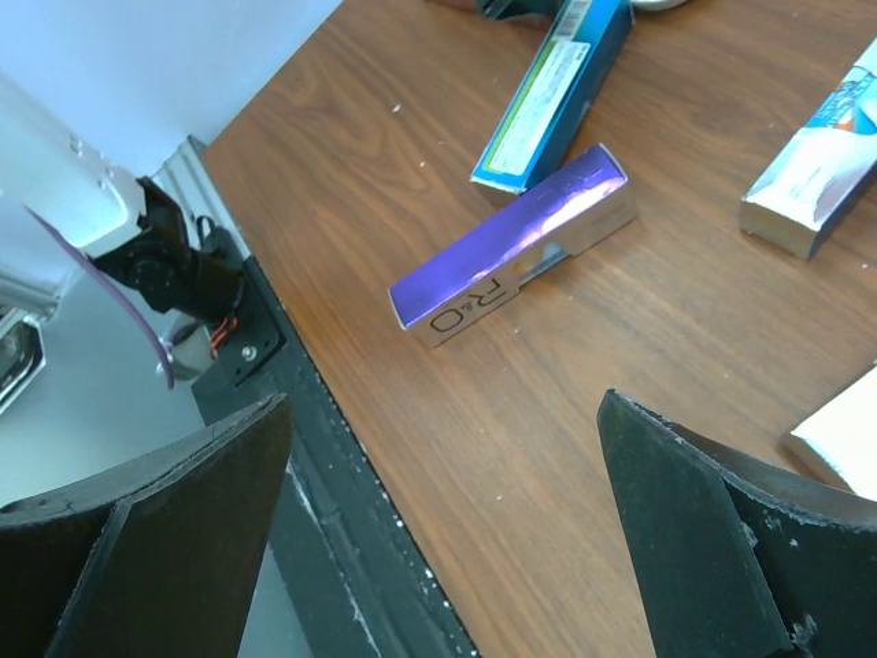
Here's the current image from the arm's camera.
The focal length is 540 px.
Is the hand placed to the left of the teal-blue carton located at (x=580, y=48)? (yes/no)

yes

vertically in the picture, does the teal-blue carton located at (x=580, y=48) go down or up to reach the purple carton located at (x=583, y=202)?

down

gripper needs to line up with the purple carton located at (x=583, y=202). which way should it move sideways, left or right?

right

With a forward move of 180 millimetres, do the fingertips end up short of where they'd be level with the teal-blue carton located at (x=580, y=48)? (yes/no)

yes

